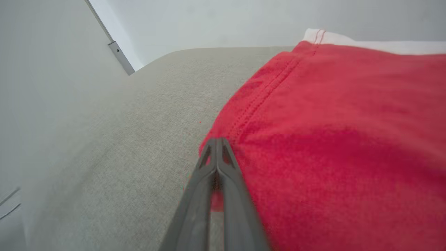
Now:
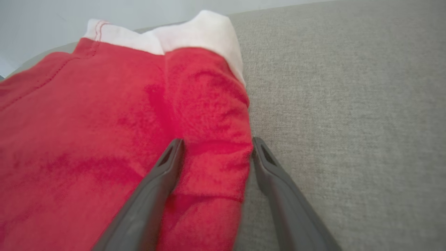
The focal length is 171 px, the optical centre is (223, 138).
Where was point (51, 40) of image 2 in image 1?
[181, 41]
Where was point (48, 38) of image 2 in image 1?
[179, 38]
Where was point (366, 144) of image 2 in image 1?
out of view
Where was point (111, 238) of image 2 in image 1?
on the gripper
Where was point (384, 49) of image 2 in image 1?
out of view
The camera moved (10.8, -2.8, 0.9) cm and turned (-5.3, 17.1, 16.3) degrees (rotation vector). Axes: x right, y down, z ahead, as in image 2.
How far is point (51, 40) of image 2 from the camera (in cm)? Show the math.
In image 1: (181, 41)
Lens distortion: too large to triangulate
Depth by eye ≈ 51.9 cm
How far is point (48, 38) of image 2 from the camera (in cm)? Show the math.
In image 1: (179, 38)
Lens distortion: too large to triangulate
Depth by eye ≈ 51.4 cm
